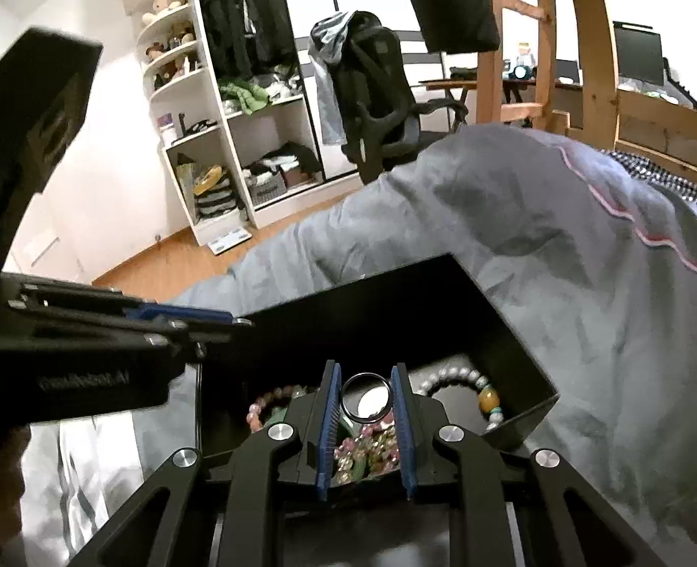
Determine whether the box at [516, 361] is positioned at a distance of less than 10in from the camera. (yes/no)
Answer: yes
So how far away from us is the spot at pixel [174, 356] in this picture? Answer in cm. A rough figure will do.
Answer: 8cm
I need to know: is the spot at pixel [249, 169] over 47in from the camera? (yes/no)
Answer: yes
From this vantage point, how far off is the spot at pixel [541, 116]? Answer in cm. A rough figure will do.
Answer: 63cm
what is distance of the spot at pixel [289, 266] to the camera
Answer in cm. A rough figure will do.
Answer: 26cm
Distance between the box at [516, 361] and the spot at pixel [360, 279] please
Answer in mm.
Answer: 102mm
